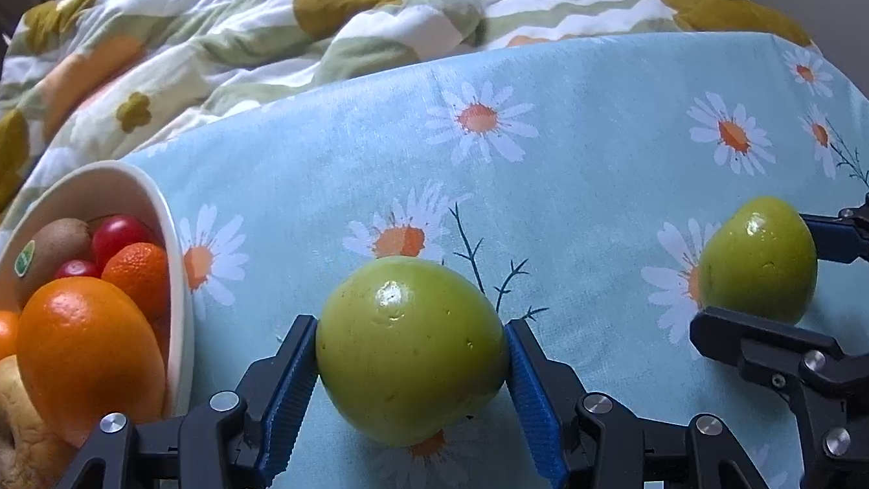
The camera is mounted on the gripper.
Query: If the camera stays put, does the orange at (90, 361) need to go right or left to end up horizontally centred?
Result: right
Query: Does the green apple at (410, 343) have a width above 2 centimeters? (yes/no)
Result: yes
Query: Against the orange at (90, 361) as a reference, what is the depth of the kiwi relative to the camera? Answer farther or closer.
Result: farther
